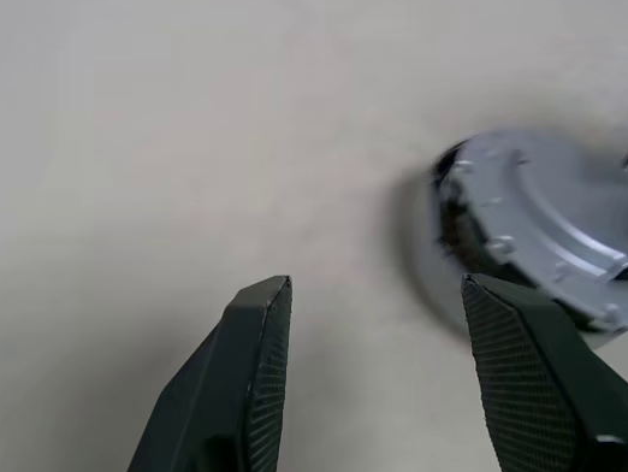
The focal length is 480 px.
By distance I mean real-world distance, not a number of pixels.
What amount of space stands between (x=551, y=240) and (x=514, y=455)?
3.74 inches

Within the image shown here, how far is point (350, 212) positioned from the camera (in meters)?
0.191

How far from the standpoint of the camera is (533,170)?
0.163 m

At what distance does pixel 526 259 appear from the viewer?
0.480 feet

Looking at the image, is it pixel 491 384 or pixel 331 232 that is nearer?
pixel 491 384

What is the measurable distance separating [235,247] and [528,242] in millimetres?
100

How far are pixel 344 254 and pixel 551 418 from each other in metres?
0.119

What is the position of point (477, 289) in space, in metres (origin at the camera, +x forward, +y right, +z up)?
(0.093, 0.032, -0.011)

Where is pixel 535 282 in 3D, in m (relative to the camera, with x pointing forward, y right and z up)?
(0.144, 0.068, -0.014)

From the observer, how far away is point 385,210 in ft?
0.636

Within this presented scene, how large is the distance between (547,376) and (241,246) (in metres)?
0.126

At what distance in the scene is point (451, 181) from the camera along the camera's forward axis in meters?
0.164

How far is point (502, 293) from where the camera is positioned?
84 mm

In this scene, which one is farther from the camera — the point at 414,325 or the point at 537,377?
the point at 414,325

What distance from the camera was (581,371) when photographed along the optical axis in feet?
0.206

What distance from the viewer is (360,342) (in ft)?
0.498

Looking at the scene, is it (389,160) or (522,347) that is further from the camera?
(389,160)
